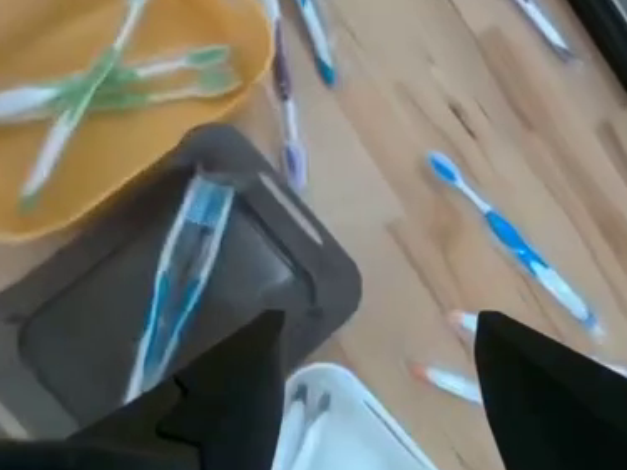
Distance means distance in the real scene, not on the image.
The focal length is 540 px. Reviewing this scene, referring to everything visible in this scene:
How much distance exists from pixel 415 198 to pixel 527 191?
0.305 ft

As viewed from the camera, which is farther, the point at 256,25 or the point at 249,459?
the point at 256,25

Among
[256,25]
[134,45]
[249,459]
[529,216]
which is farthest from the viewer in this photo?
[529,216]

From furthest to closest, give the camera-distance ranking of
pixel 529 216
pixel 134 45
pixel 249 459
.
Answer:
pixel 529 216 > pixel 134 45 > pixel 249 459

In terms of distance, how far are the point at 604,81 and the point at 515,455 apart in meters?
0.451

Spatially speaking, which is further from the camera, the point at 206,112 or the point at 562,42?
the point at 562,42

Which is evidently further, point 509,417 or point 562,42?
point 562,42

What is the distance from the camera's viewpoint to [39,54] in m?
0.367

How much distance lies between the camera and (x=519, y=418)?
0.084 m

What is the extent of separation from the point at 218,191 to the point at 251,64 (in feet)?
0.278

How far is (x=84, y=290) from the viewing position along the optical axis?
355 millimetres

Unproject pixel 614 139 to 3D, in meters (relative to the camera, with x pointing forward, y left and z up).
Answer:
(0.441, -0.250, 0.079)

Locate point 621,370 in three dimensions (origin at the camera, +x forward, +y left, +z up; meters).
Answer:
(0.404, -0.235, -0.104)

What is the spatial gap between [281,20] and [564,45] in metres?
0.234

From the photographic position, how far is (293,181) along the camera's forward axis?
0.385 metres

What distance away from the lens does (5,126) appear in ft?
1.152

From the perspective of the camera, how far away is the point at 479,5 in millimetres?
441

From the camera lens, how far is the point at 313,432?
0.362 m

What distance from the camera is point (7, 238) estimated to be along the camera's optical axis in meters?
0.280

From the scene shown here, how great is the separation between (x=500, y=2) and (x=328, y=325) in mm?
318

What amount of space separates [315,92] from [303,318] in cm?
16.6

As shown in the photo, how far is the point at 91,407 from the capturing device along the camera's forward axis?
1.130 ft

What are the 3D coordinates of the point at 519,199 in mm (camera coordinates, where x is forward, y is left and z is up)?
(418, -160, 27)
